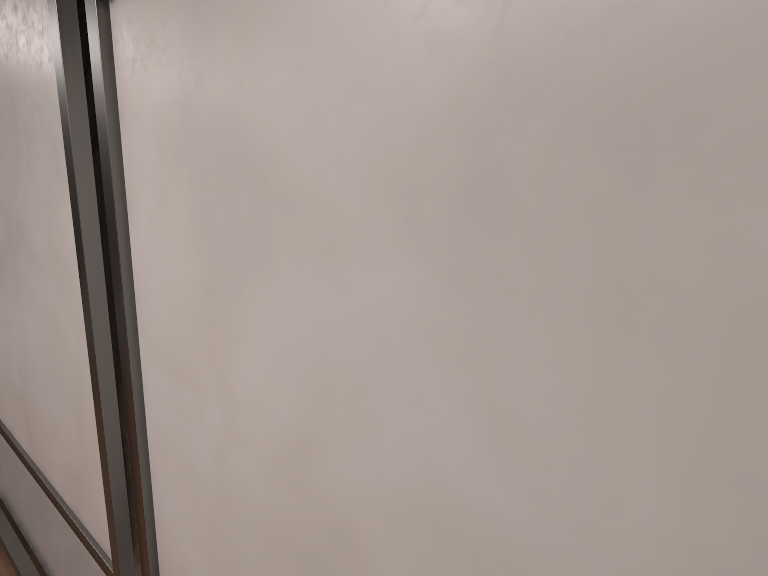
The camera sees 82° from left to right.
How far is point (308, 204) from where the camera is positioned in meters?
0.569

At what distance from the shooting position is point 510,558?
46.1 centimetres

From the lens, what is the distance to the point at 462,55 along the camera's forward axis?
41.2 centimetres

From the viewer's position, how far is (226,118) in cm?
64.8

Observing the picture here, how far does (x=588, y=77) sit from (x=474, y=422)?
1.097 feet

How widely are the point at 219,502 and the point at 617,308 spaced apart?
0.797 meters

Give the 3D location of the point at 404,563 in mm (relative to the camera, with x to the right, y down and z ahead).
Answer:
(26, 348, 558)

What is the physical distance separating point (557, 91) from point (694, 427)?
0.944 ft

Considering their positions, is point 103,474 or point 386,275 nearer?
point 386,275

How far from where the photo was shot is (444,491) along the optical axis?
1.645 feet

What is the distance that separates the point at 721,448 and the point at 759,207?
7.01 inches

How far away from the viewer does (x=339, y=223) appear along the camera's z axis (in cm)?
54.0

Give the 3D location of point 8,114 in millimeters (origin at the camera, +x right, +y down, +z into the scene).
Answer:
(-1094, -505, 1288)

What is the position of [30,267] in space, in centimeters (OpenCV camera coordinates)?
(-110.5, -6.4, 138.3)

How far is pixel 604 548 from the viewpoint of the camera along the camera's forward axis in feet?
1.307

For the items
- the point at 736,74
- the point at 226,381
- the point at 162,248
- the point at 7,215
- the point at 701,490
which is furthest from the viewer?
the point at 7,215

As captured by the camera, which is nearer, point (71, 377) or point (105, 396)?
point (105, 396)

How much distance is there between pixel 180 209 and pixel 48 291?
0.846 meters

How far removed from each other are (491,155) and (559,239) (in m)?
0.100

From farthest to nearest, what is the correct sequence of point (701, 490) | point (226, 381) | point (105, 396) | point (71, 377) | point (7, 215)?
point (7, 215) → point (71, 377) → point (105, 396) → point (226, 381) → point (701, 490)

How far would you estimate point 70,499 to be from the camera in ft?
4.925

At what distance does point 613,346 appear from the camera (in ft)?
1.209
